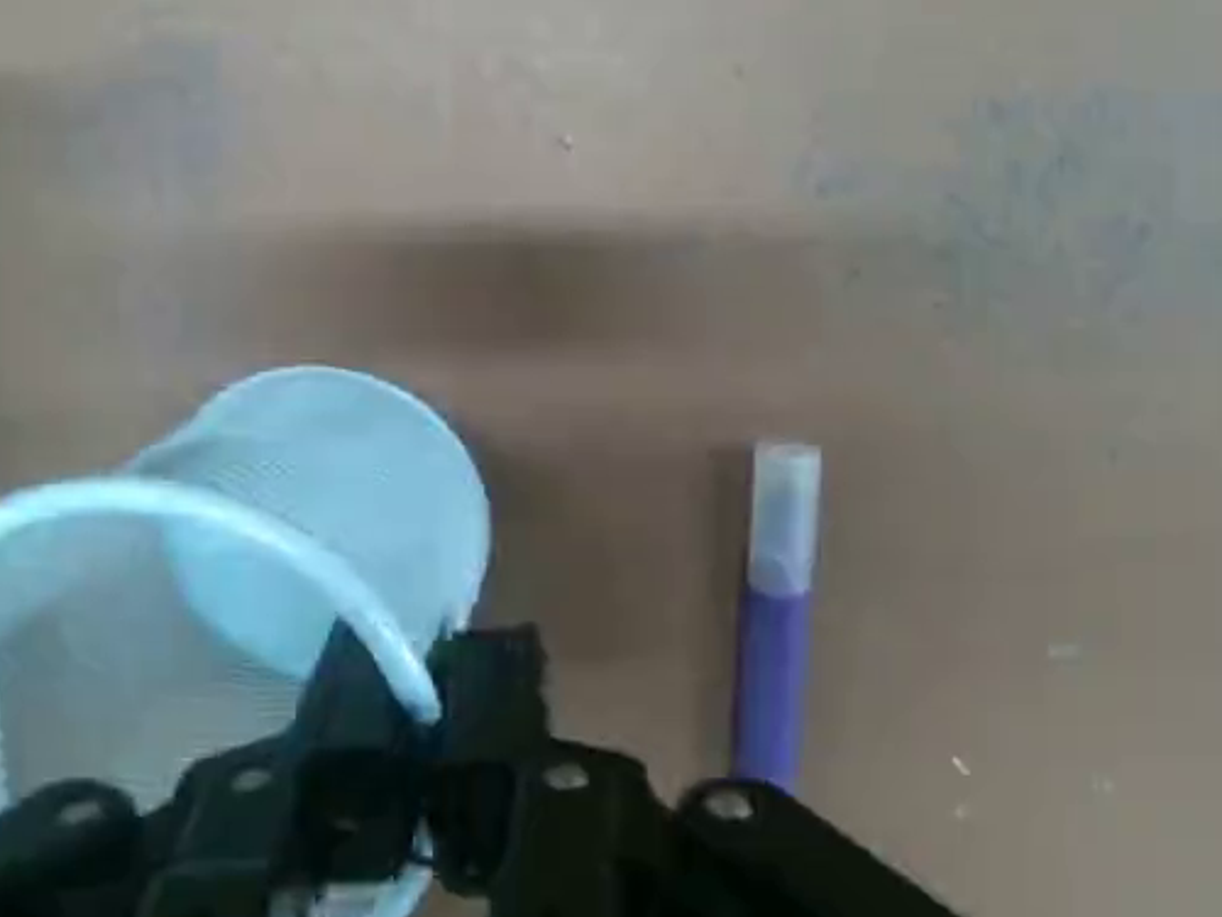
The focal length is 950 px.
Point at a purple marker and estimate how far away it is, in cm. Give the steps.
Position in the image: (788, 470)
Edges: (740, 612), (808, 617)
Span in the image = √((808 − 740)² + (617 − 612)²) = 68 px
Actual span ≈ 1.6 cm
Distance = focal length × actual span ÷ span in the image = 950 × 1.6 ÷ 68 = 22.4 cm
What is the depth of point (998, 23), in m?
0.208
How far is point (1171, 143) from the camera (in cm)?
21.3
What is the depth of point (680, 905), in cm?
9.6
